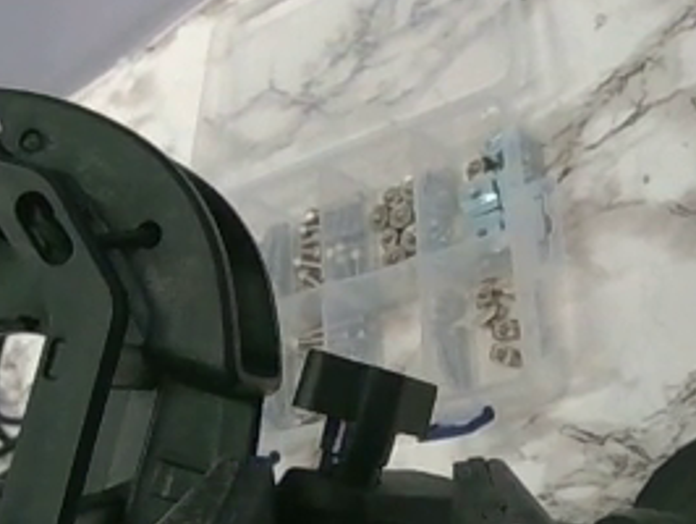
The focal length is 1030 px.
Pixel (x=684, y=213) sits 42 centimeters from the camera.
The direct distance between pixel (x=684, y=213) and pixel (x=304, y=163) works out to 19 centimeters.
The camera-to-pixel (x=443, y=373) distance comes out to 47 centimeters.
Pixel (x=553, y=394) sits 43 centimeters from the camera.
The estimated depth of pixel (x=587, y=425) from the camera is 42 centimeters.
